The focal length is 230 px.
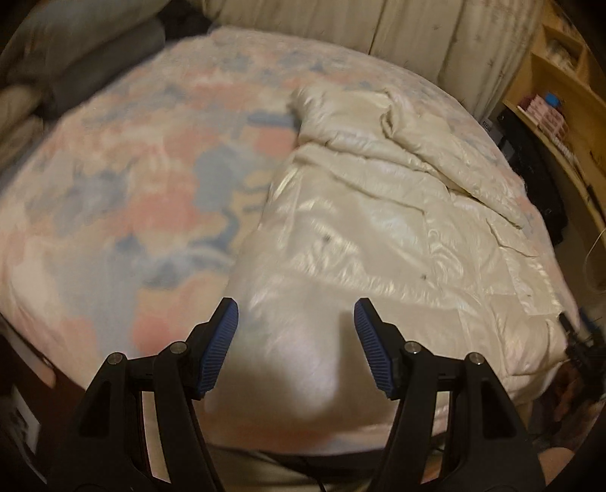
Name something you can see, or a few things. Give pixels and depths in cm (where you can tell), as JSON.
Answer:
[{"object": "pale curtain", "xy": [436, 35]}, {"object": "bed", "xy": [131, 181], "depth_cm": 26.0}]

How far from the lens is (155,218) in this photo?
23.9 cm

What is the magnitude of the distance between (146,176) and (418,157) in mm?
448

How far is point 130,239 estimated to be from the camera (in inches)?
8.47

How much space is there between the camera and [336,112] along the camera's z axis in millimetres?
359

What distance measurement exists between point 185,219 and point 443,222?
0.36 metres

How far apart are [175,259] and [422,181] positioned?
0.38 metres

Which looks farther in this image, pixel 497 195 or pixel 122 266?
pixel 497 195

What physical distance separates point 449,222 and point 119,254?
458 millimetres

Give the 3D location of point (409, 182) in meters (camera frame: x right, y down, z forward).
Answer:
(0.179, -0.096, 0.343)

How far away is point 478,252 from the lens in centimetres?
31.5

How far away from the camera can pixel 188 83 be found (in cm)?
46.0

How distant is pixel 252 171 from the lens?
31.7 centimetres

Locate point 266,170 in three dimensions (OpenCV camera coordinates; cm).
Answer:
(-5.0, -10.1, 32.3)

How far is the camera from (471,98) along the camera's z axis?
113.5cm

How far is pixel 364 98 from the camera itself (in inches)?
18.81

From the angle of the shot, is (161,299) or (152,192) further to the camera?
(152,192)
